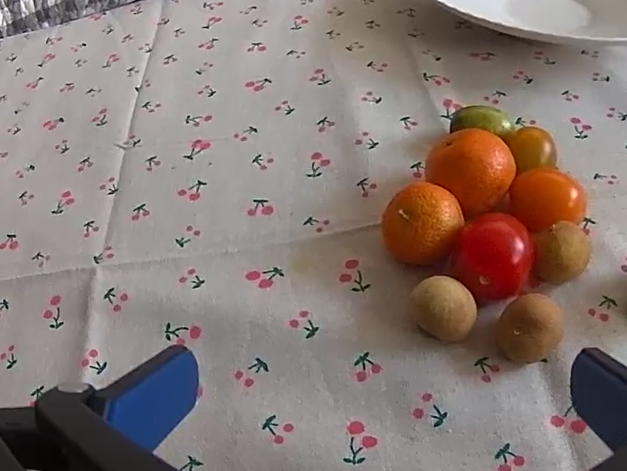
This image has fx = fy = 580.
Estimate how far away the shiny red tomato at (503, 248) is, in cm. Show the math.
Actual span ≈ 3.6 cm
Edge pixels: (466, 287), (525, 227)
Span in pixels = √((525 - 466)² + (287 - 227)²) = 84 px
Distance from the camera = focal length × actual span / span in pixels = 580 × 3.6 / 84 = 24.9 cm
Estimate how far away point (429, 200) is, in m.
0.253
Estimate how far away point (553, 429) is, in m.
0.208
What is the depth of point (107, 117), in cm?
36.2
